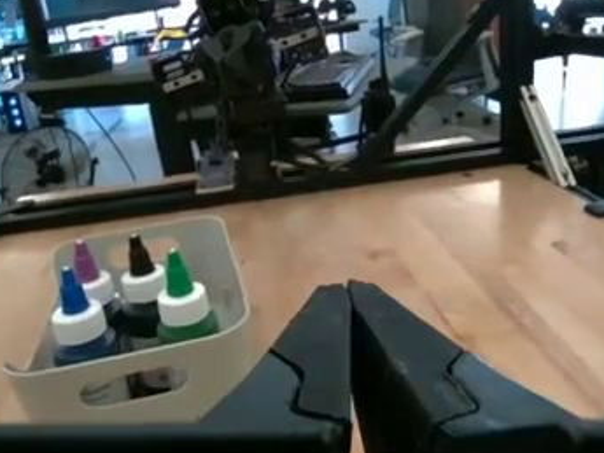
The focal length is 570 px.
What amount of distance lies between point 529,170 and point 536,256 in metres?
0.260

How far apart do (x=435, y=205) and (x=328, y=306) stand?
1.970 ft

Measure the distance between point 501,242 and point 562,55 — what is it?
1.076 ft

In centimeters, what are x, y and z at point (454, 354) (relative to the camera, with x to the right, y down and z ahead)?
(2.0, 1.7, 7.6)

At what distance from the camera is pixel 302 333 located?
82mm

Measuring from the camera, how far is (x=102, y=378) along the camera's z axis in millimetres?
287

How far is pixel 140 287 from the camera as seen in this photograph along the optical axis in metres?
0.331

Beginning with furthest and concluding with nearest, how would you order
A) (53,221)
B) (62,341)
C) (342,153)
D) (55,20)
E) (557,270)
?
(55,20), (342,153), (53,221), (557,270), (62,341)

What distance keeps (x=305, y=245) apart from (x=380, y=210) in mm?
119

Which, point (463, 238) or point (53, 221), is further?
point (53, 221)

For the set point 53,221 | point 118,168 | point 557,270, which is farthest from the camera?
point 118,168

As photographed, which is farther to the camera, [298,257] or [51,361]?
[298,257]

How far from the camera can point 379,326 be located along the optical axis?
86mm

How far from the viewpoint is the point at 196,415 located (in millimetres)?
306

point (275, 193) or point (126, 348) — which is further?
point (275, 193)

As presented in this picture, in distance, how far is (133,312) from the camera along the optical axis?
0.330 metres

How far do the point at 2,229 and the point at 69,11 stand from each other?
654 millimetres

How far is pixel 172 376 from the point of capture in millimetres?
302

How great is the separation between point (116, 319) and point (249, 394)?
0.288 m

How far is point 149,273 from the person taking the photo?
339 mm

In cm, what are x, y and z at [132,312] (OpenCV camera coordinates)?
(-9.9, 5.0, 33.1)

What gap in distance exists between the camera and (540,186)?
0.696m

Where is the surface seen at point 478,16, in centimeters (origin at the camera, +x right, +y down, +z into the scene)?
(22.7, -27.0, 72.0)
